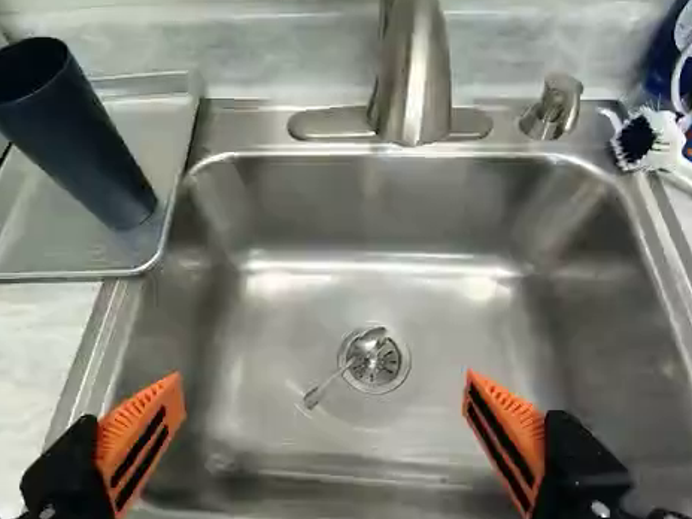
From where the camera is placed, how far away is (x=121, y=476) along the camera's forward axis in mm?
115

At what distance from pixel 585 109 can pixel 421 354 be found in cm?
39.9

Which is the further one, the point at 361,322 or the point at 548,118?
the point at 361,322

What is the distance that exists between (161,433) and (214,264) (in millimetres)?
396

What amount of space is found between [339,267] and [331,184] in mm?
154

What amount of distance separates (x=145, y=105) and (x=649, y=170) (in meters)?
0.662

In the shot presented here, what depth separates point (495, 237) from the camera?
1.900 ft

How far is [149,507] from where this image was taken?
0.266 m

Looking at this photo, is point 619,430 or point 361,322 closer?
point 619,430

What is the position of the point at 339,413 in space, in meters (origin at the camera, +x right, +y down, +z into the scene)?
(-0.010, 0.227, 0.502)

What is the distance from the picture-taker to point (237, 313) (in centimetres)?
56.0

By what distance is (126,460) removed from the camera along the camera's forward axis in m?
0.118

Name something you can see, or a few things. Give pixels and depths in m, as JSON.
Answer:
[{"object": "spoon", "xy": [343, 367], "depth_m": 0.542}, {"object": "dark blue cup", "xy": [60, 121], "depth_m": 0.288}, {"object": "sink", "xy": [276, 211], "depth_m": 0.555}, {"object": "faucet", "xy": [415, 69], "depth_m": 0.232}, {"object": "metal tray", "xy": [160, 102], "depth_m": 0.522}]

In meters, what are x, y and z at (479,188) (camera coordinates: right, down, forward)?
(0.179, -0.094, 0.514)

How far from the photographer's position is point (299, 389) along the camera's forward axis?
20.42 inches

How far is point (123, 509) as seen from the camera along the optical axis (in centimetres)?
11.5

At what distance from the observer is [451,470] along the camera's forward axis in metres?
0.454

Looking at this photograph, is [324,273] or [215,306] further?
[324,273]
